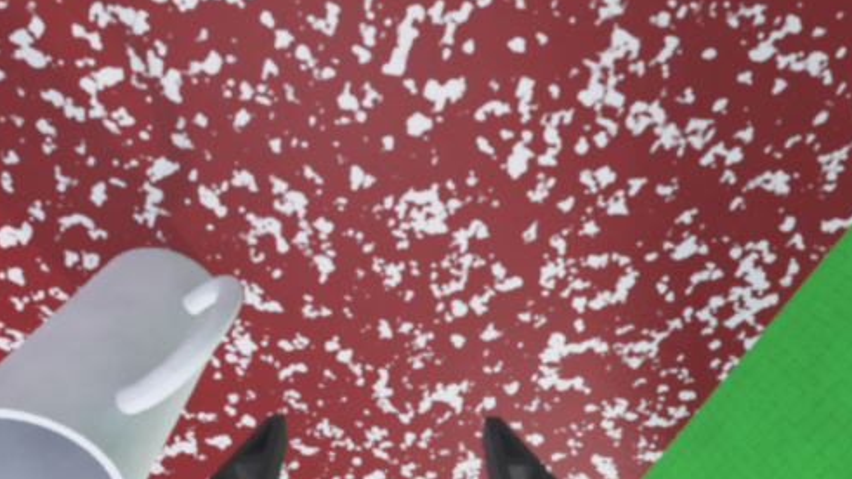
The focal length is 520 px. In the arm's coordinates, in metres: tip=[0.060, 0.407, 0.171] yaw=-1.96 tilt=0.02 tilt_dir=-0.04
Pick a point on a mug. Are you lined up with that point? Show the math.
Mug: pixel (84, 401)
Where the gripper would land: (388, 215)
Offset right in the image ≈ -0.098 m
Offset up in the image ≈ -0.025 m
Image right, in the arm's axes = (cos(yaw), sin(yaw)) = (cos(-1.96), sin(-1.96)) = (-0.379, -0.925)
Image up, in the arm's axes = (-sin(yaw), cos(yaw)) = (0.925, -0.379)
Move = offset right * image right + offset up * image up = -0.098 * (-0.379, -0.925) + (-0.025) * (0.925, -0.379) = (0.014, 0.100) m
New position = tip + move = (0.060, 0.407) + (0.014, 0.100) = (0.074, 0.507) m
Length of the move = sqrt(0.014^2 + 0.100^2) = 0.101 m
Lined up (within 0.02 m)? 0.101 >= 0.02, so no
